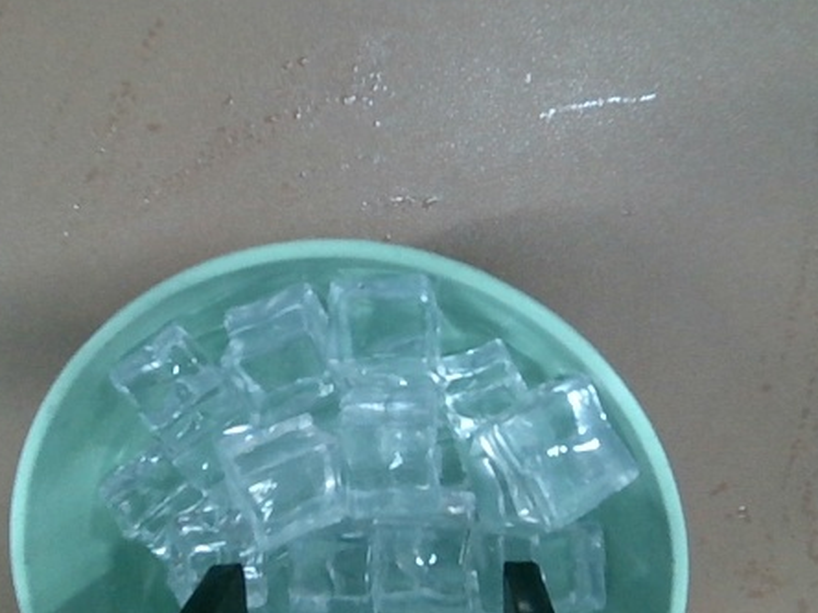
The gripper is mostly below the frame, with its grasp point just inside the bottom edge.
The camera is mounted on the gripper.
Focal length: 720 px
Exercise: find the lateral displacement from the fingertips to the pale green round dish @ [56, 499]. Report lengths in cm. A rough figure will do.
6 centimeters to the left or so.

